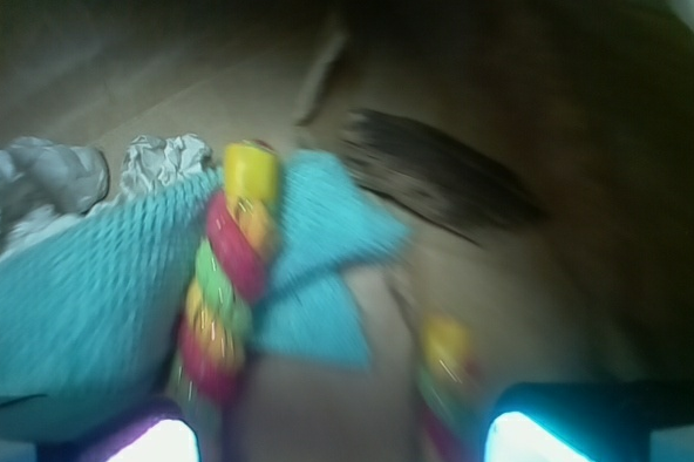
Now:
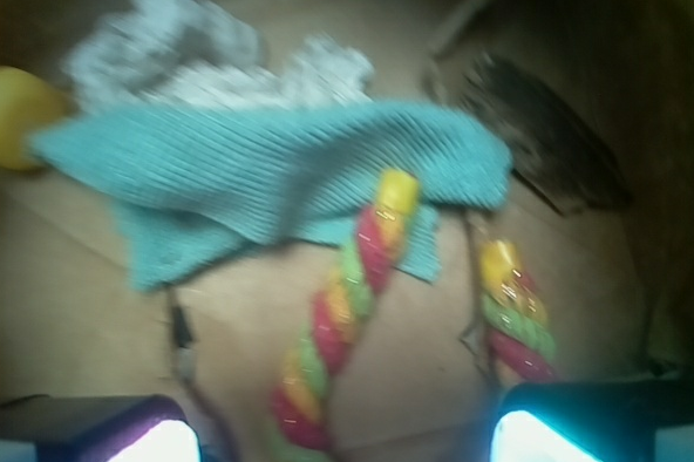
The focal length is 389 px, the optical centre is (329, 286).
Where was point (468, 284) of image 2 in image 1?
[408, 346]
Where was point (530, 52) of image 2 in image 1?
[401, 88]
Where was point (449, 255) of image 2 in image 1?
[380, 322]
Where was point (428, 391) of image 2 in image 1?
out of view
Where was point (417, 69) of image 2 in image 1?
[289, 139]
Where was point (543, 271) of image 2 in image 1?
[478, 309]
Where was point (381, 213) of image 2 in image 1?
moved
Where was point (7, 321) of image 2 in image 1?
out of view
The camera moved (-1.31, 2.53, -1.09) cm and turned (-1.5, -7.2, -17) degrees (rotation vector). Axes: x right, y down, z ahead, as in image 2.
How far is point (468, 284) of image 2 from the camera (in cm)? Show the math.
Same point in image 1: (408, 346)
Lens distortion: small
With the camera's turn undone = (408, 346) rotated by (1.5, 7.2, 17) degrees = (439, 366)
Disparity in y = 366 - 284 = 82 px
Pixels from centre = 366 - 286 = 80 px
Depth = (focal length * move down - pixels from centre * move ahead) / disparity = (389 * 2.53 - 80 * (-1.09)) / 82 = (984.17 - (-87.2)) / 82 = 1071.37 / 82 = 13.1 cm
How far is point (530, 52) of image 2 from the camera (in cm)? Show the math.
Same point in image 1: (401, 88)
Lens distortion: too large to triangulate
Depth by eye: about 12.4 cm
